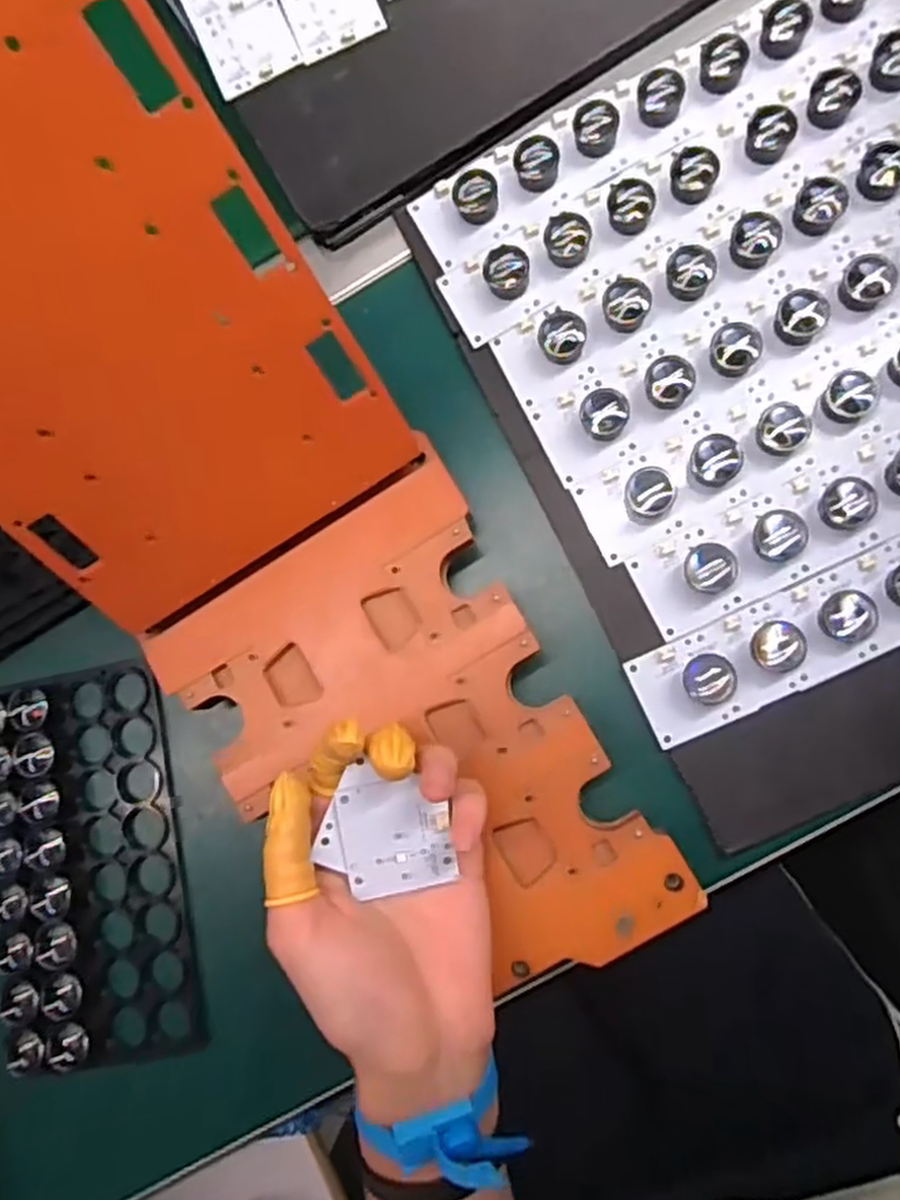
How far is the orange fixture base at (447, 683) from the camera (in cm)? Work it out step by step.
Opposite edges: (329, 523), (603, 966)
True size ≈ 24.6 cm
Apparent size = √((603 - 329)² + (966 - 523)²) = 521 px
Focal length ≈ 800 px
Distance from the camera = focal length × true size / apparent size = 800 × 24.6 / 521 = 37.8 cm
